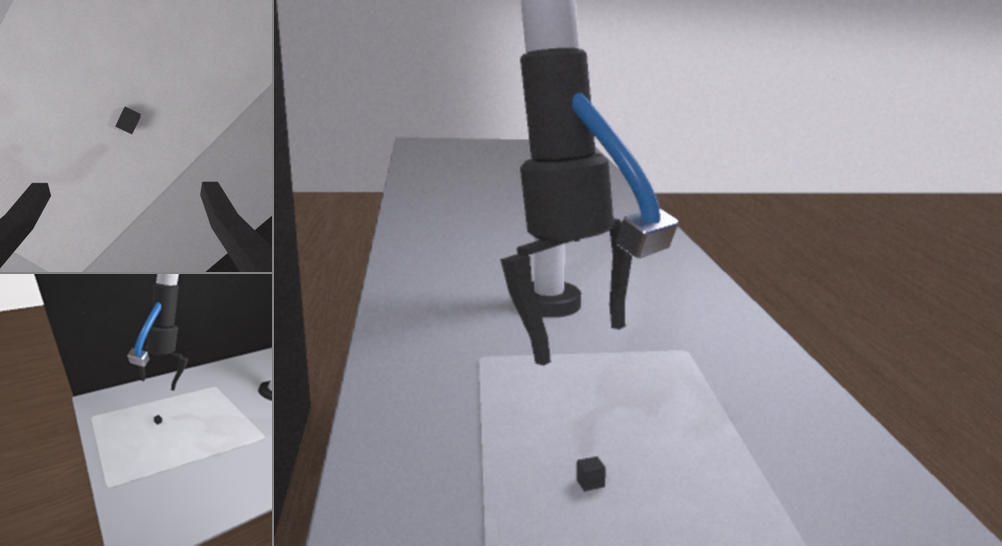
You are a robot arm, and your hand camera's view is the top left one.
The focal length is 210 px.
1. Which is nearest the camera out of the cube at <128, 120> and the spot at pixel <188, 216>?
cube at <128, 120>
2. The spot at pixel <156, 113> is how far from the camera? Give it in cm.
24.0
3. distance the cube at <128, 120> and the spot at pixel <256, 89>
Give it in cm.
14.1
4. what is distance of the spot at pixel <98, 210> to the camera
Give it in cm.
28.7
